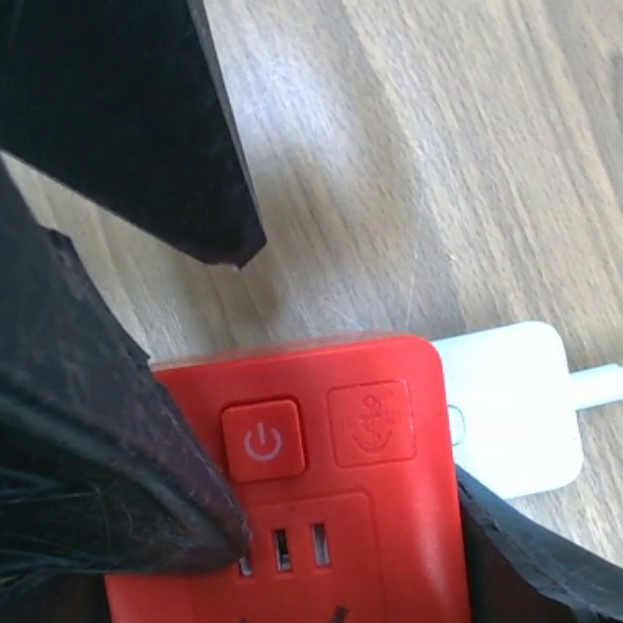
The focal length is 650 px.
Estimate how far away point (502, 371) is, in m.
0.162
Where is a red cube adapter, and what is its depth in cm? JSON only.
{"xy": [341, 605], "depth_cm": 10.2}
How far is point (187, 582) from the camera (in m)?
0.101
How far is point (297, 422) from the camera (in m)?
0.099
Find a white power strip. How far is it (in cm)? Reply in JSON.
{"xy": [513, 413], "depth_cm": 16.3}
